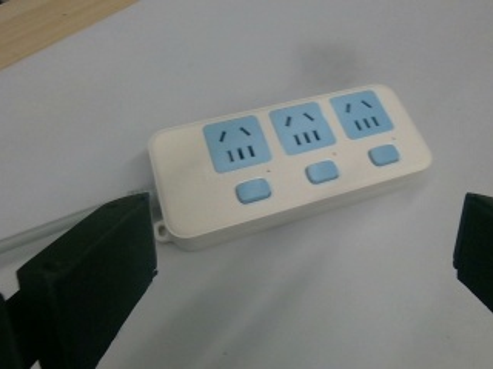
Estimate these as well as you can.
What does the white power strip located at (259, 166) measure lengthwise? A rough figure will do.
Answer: around 16 cm
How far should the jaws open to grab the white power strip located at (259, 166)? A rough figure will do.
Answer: around 7 cm
